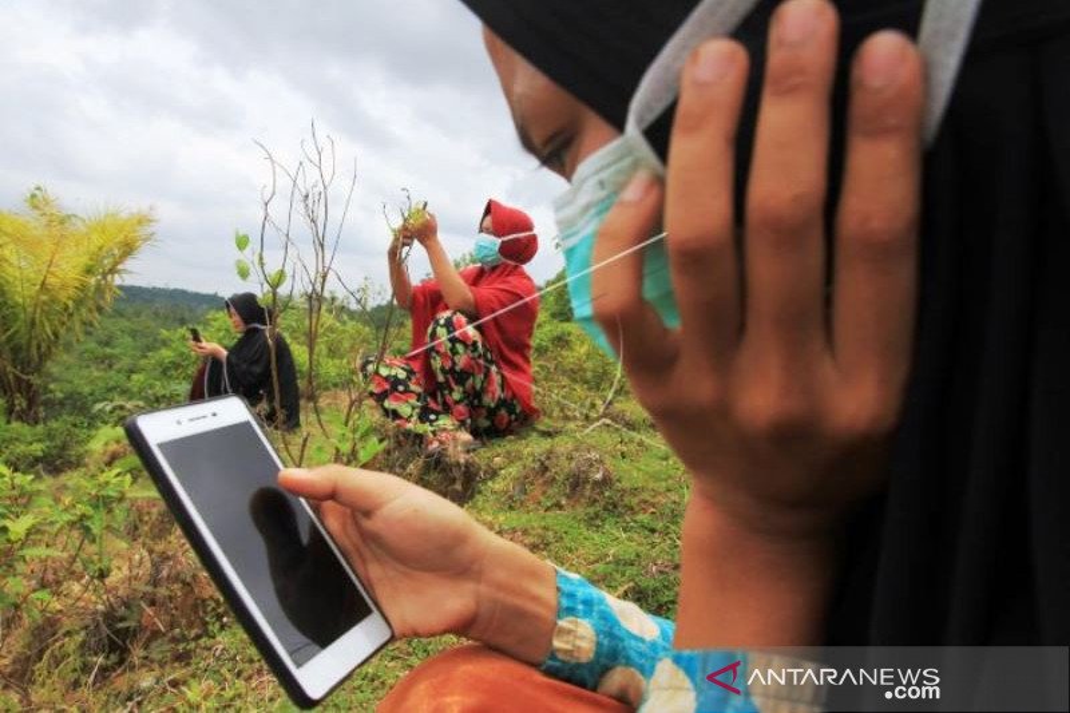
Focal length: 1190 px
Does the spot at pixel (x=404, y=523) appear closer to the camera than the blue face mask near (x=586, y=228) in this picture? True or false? false
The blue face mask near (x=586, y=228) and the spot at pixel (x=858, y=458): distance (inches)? 7.9 inches
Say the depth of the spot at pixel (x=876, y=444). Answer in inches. 24.2 inches
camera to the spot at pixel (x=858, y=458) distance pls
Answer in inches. 24.5 inches
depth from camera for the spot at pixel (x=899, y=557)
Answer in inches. 23.3 inches
